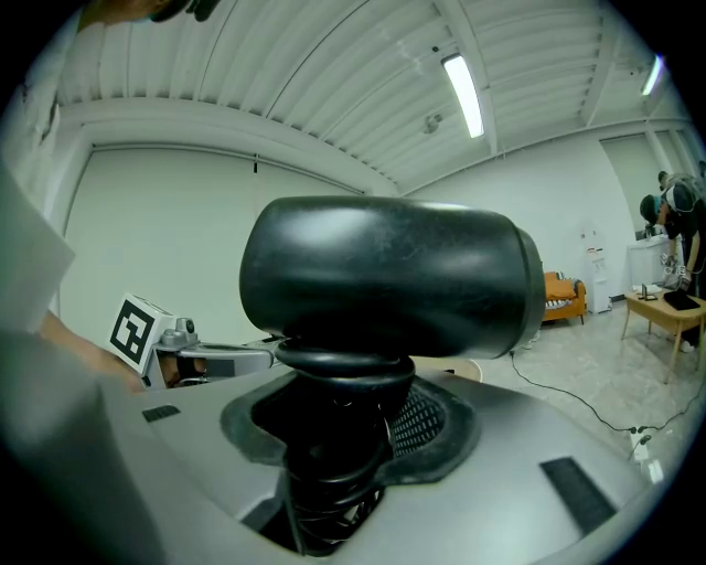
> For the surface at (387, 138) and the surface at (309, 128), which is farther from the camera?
the surface at (387, 138)
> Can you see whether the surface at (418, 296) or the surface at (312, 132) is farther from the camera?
the surface at (312, 132)
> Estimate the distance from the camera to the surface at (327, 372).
0.06 m
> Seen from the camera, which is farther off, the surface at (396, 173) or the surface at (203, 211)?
the surface at (396, 173)
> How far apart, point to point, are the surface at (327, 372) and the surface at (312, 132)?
2.44 m
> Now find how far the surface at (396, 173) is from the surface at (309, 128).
1.85 m
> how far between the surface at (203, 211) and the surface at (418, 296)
1.71 m
